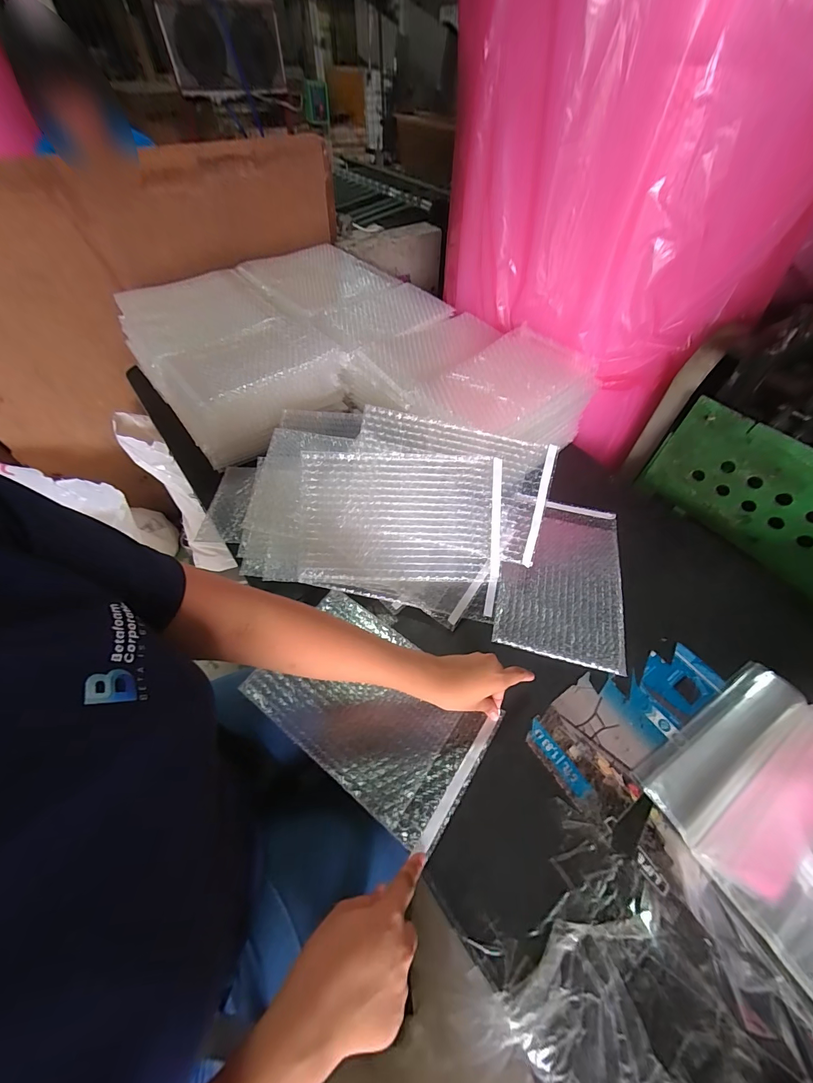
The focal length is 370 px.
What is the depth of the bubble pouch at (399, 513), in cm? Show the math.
Endpoints: (300, 522), (500, 522)
Real size ≈ 29.5 cm
Size in the image = 500 - 300 = 200 px
Depth = focal length * real size / size in the image = 370 * 29.5 / 200 = 54.6 cm
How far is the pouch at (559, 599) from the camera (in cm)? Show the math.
Endpoints: (560, 503), (560, 661)
Real size ≈ 25.5 cm
Size in the image = 661 - 503 = 158 px
Depth = focal length * real size / size in the image = 370 * 25.5 / 158 = 59.7 cm
